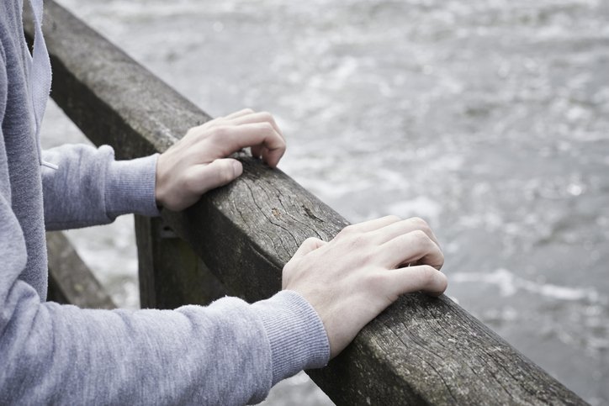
- depth of the spot at pixel (351, 254)
(in metres) Tell me briefly.
- Around 1.45 m.
- Is the ribbed cuff @ (293, 334) in excess of 0.72 m from the lens?
- yes
- From the camera's point of view, how much farther is the spot at pixel (122, 171) than the spot at pixel (177, 335), in metres? Tell me briefly.
- 0.37 m behind.
- How far off is the ribbed cuff @ (293, 334) from the spot at pixel (351, 254), in metres? Tell me briefly.
- 0.11 m or so.
